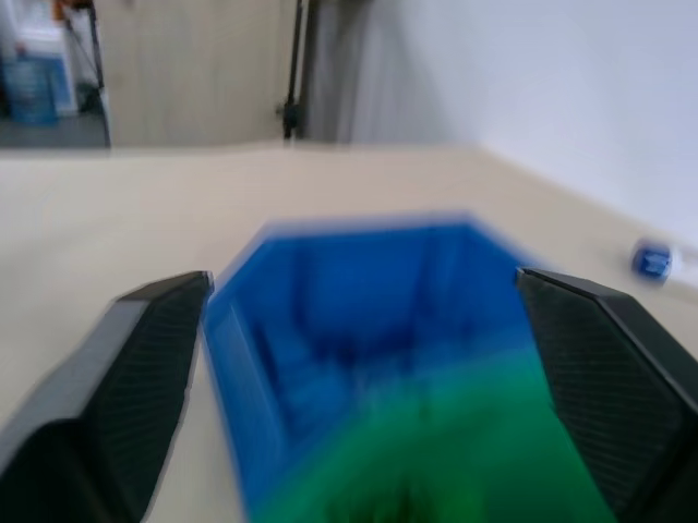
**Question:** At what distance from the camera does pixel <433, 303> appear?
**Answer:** Roughly 29.4 centimetres.

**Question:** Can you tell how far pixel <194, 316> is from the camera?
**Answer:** Roughly 9.2 centimetres.

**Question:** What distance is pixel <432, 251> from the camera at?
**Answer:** Roughly 27.6 centimetres.

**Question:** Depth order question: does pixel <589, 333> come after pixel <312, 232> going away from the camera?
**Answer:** No.

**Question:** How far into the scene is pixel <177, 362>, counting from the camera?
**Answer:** Roughly 8.2 centimetres.

